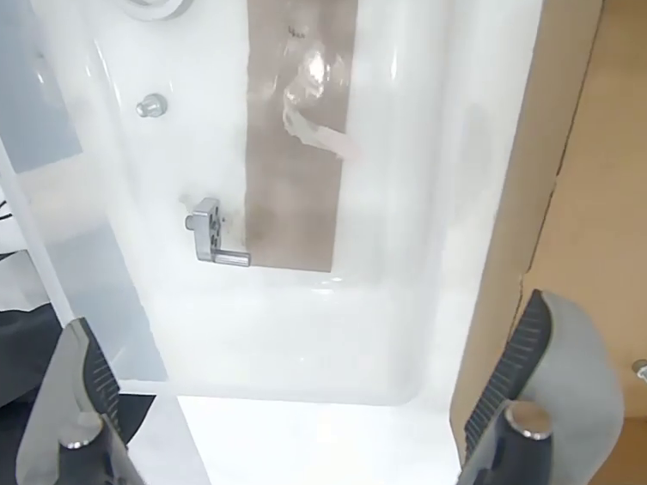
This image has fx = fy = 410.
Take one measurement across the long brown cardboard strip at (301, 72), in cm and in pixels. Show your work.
Physical size ≈ 5.8 cm
Endpoints: (247, 72), (350, 72)
Apparent size = 350 - 247 = 103 px
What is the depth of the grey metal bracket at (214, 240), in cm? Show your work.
Physical size ≈ 4.6 cm
Endpoints: (194, 208), (229, 265)
Apparent size = sqrt((229 - 194)^2 + (265 - 208)^2) = 67 px
Distance from the camera = focal length * physical size / apparent size = 410 * 4.6 / 67 = 28.1 cm
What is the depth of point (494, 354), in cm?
25.9
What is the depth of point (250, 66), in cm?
22.9
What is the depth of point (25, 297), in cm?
126.9
